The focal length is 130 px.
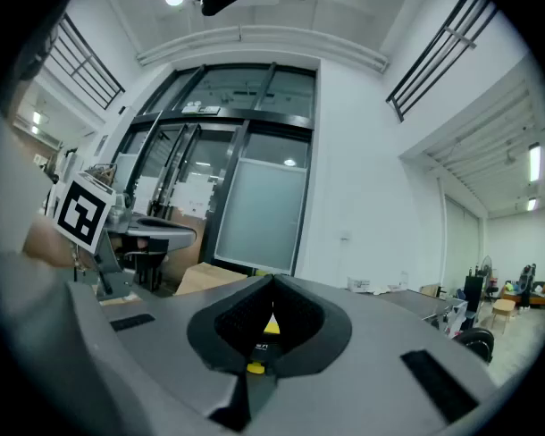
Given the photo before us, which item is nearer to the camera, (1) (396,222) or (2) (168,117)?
(1) (396,222)

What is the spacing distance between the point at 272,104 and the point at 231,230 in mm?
2067

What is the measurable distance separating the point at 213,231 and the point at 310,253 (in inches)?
40.95

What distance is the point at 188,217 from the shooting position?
143.3 centimetres

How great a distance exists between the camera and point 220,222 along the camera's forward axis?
146.4 cm

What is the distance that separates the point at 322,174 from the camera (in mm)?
1241

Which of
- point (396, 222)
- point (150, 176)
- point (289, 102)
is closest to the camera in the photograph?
point (396, 222)

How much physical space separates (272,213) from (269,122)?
1.241 metres

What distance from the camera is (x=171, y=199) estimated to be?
4.750 feet

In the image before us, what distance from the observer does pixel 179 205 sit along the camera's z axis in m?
1.445

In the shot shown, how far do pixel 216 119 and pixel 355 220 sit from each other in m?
2.222

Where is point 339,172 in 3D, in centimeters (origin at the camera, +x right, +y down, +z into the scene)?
(68.1, -45.8, 124.9)

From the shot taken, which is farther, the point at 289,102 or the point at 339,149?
the point at 289,102

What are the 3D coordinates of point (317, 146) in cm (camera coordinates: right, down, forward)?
(49.5, -78.7, 132.2)

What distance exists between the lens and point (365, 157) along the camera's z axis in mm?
1284

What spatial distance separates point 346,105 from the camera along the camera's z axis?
1.386m

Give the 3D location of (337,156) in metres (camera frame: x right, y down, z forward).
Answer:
(0.691, -0.649, 1.270)

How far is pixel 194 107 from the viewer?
1561mm

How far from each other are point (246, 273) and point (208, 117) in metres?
2.183

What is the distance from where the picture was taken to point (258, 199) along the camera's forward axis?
60.77 inches

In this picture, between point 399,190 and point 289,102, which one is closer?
point 399,190

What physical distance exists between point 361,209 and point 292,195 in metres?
0.769

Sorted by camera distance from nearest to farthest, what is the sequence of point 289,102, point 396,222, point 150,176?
point 396,222 < point 150,176 < point 289,102
